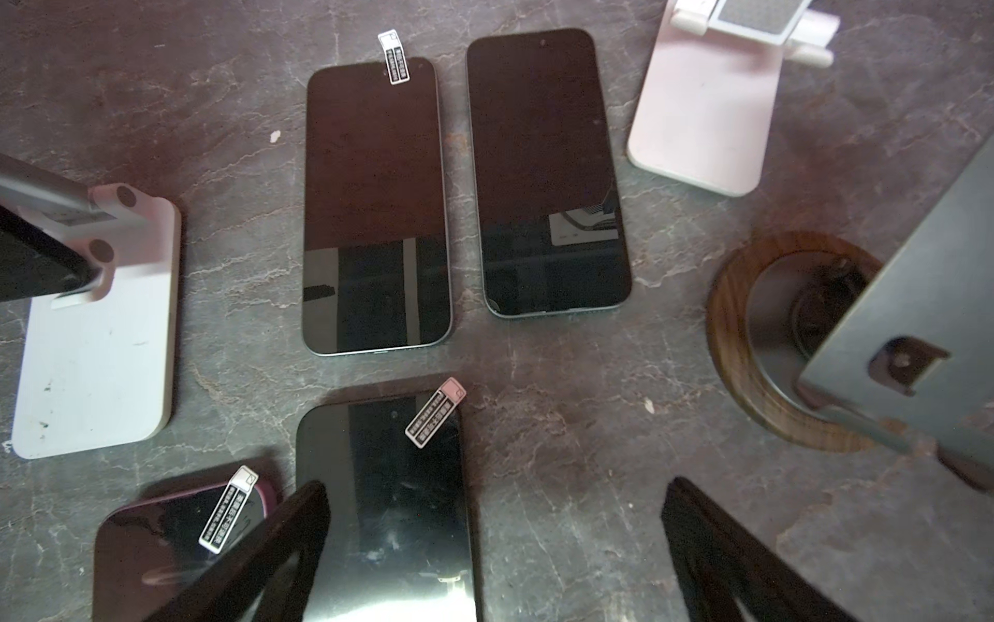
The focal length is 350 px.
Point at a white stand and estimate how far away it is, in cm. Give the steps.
Pixel: (94, 390)
Endpoints: (91, 448), (102, 186)
Size in the image = sqrt((102 - 91)^2 + (448 - 186)^2) = 262 px
Real size: about 10.9 cm
Depth = focal length * real size / size in the image = 350 * 10.9 / 262 = 14.6 cm
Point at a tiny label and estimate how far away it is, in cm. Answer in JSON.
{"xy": [450, 394], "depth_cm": 15.1}
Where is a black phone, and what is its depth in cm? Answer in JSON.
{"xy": [395, 568], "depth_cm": 14.0}
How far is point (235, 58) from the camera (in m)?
0.20
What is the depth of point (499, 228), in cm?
17.0
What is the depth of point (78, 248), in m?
0.13
